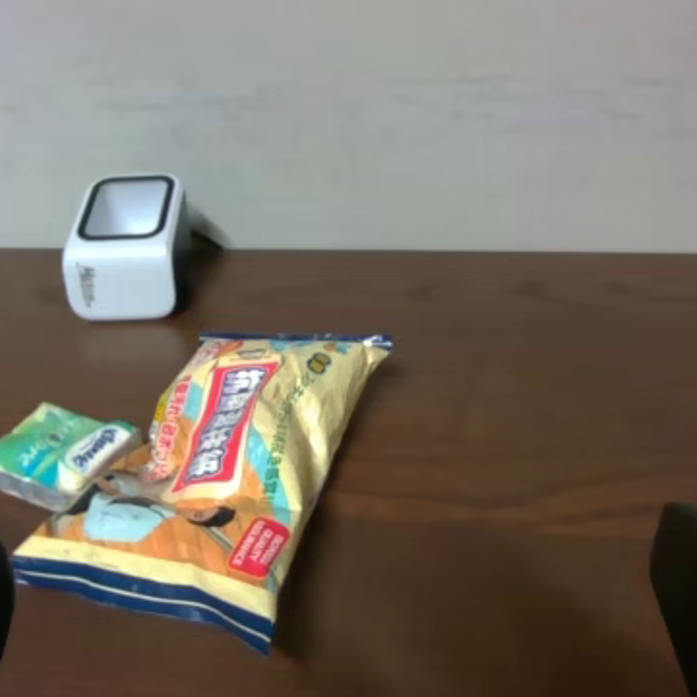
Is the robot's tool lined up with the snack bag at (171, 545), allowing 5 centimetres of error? No
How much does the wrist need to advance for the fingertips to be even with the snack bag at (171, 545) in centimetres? 13 centimetres
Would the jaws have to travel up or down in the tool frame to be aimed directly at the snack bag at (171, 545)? Down
